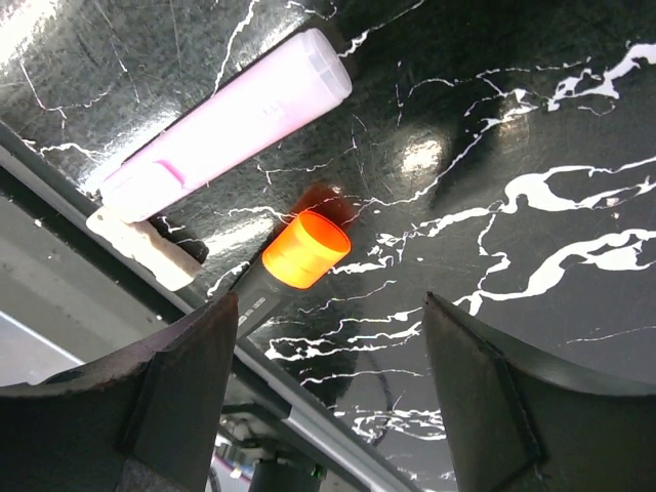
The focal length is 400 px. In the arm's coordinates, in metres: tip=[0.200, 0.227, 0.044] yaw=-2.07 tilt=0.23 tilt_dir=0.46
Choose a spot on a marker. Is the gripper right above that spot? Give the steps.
Marker: at (305, 249)
Where the gripper would land: (339, 257)
Error right in the picture ≈ -0.013 m
Error up in the picture ≈ 0.004 m
Picture right, in the arm's axes = (cos(yaw), sin(yaw)) = (cos(-2.07), sin(-2.07)) = (-0.479, -0.878)
Picture up, in the arm's axes = (-sin(yaw), cos(yaw)) = (0.878, -0.479)
Move = error right × picture right + error up × picture up = -0.013 × (-0.479, -0.878) + 0.004 × (0.878, -0.479) = (0.010, 0.009) m
Target = tip + move = (0.200, 0.227) + (0.010, 0.009) = (0.210, 0.236) m
Length of the move = √(0.010² + 0.009²) = 0.013 m
Lined up (within 0.02 m)? 0.013 < 0.02, so yes
